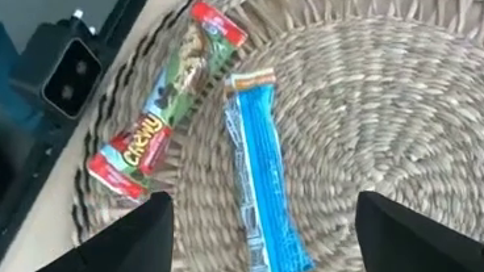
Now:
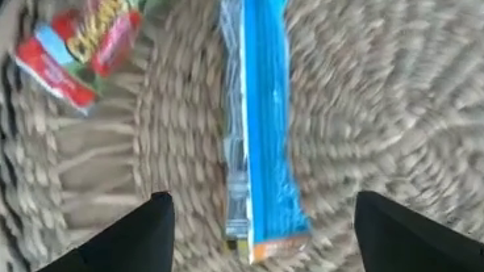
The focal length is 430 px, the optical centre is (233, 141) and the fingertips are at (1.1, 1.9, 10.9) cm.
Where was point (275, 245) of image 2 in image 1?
out of view
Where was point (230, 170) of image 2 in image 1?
[248, 230]
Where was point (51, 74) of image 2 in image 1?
[113, 177]
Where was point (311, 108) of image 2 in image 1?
[302, 177]
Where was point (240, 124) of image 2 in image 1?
[249, 194]
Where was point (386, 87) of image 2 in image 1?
[355, 153]
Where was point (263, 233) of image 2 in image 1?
out of view
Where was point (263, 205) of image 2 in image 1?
[275, 251]
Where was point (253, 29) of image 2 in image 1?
[249, 126]
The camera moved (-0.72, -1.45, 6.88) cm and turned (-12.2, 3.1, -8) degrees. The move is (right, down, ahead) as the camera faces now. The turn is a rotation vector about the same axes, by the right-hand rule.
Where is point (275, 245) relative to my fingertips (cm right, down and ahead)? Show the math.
In image 1: out of view, so can't triangulate
Depth ≈ 18.3 cm
Right of the camera = (x − centre x) × depth ÷ focal length = (275 − 233) × 18.3 ÷ 430 = 1.8 cm
Down from the camera = (y − centre y) × depth ÷ focal length = (245 − 141) × 18.3 ÷ 430 = 4.4 cm
Offset = (right, down, depth) − fingertips = (1.8, 4.4, 18.3) − (1.1, 1.9, 10.9) = (0.7, 2.5, 7.4) cm
Between the fingers? no
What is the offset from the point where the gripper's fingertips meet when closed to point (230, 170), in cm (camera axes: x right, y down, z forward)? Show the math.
In image 1: (248, 230)
Lens distortion: small
With the camera's turn undone = (248, 230) rotated by (12.2, -3.1, 8) degrees = (219, 137)
Shift in y = 137 − 170 = -33 px
Pixels from centre = 137 − 141 = -4 px
Depth = (focal length × move down − pixels from centre × move ahead) ÷ shift = (430 × (-1.45) − (-4) × 6.88) ÷ (-33) = (-623.5 − (-27.52)) ÷ (-33) = -595.98 ÷ (-33) = 18.1 cm
Right of the camera = (x − centre x) × depth ÷ focal length = (230 − 233) × 18.1 ÷ 430 = -0.1 cm
Down from the camera = (y − centre y) × depth ÷ focal length = (170 − 141) × 18.1 ÷ 430 = 1.2 cm
Offset = (right, down, depth) − fingertips = (-0.1, 1.2, 18.1) − (1.1, 1.9, 10.9) = (-1.2, -0.7, 7.2) cm
Between the fingers? no
